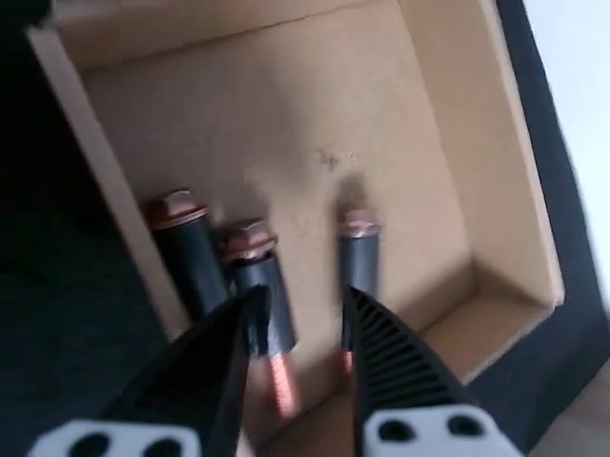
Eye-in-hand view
Q1. Which one is closer up, the cardboard box at pixel [419, 144] or point [151, 268]?
A1. point [151, 268]

Q2. How far do you reckon point [56, 29] is from the cardboard box at pixel [419, 144] in centimetres? Just the number.
A2. 15.5

Q3. Check which of point [247, 337] and point [315, 95] is farther from the camera.
A3. point [315, 95]

Q4. Point [14, 404] is how far from the camera in centimetres? Just the number.
A4. 14.1

Q5. How much extra depth does point [584, 221] have over point [204, 193] in centimetres? Just the number.
A5. 12.5

